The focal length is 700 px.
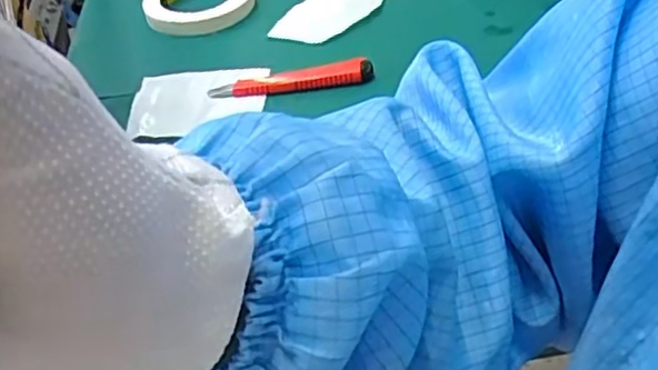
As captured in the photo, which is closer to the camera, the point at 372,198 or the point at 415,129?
the point at 372,198

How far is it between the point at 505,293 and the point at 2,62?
0.655 feet

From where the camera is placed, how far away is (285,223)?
0.589 feet

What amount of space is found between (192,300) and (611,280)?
0.548ft

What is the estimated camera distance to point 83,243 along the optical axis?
0.440 ft

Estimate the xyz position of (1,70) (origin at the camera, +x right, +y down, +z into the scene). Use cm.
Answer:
(-5.4, -1.9, 11.4)

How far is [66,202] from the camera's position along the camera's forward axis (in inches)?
5.07

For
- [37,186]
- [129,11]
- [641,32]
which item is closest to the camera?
[37,186]

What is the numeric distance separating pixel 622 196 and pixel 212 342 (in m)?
0.172

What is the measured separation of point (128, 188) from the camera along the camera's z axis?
5.44 inches

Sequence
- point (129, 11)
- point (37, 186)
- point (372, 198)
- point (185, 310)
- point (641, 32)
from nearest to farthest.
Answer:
1. point (37, 186)
2. point (185, 310)
3. point (372, 198)
4. point (641, 32)
5. point (129, 11)

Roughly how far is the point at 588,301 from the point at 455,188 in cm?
7.1

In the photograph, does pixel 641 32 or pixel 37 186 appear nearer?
pixel 37 186

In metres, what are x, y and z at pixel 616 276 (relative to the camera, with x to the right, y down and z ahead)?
(0.103, 0.033, 0.257)

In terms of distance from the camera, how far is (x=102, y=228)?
135mm

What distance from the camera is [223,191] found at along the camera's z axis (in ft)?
0.549

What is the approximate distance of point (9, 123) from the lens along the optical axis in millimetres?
119

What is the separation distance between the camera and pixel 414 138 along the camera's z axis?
0.272 m

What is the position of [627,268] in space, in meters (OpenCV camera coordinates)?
(0.105, 0.029, 0.252)

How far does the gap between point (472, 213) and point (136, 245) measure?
0.154 metres

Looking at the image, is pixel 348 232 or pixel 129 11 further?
pixel 129 11

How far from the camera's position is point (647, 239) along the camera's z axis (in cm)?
24.3

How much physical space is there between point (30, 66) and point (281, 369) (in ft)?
0.329
